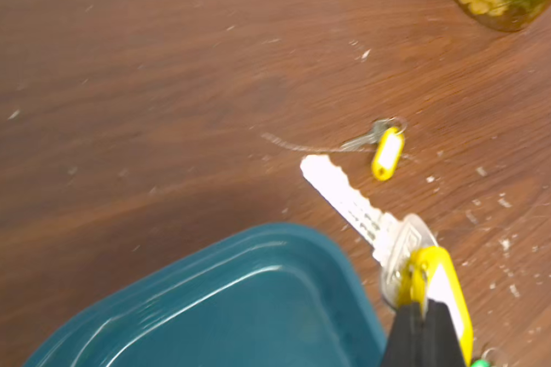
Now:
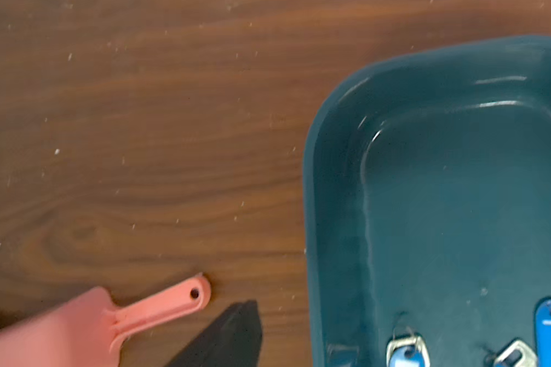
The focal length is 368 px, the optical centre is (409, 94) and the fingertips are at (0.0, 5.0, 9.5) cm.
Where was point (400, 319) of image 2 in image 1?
out of view
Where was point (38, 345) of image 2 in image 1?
out of view
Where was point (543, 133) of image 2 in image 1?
[291, 289]
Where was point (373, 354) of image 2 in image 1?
out of view
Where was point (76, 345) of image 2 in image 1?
out of view
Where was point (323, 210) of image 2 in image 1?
out of view
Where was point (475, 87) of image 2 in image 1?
[216, 274]
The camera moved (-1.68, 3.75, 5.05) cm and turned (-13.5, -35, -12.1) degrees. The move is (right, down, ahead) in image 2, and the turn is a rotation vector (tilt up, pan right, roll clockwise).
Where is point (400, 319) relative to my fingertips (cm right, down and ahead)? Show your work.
In image 1: out of view, so can't triangulate
Estimated depth ≈ 22.3 cm
Right of the camera ≈ -0.6 cm
Down from the camera ≈ 12.7 cm
Offset = (right, down, depth) - fingertips = (-0.6, 12.7, 22.3) - (0.0, 5.0, 9.5) = (-0.6, 7.7, 12.8) cm
If I closed now, would that point be between the fingertips? no
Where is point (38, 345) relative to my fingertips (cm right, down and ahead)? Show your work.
In image 1: out of view, so can't triangulate
Estimated depth ≈ 21.2 cm
Right of the camera ≈ -21.5 cm
Down from the camera ≈ 13.6 cm
Offset = (right, down, depth) - fingertips = (-21.5, 13.6, 21.2) - (0.0, 5.0, 9.5) = (-21.5, 8.6, 11.7) cm
If I closed now, would that point be between the fingertips? no
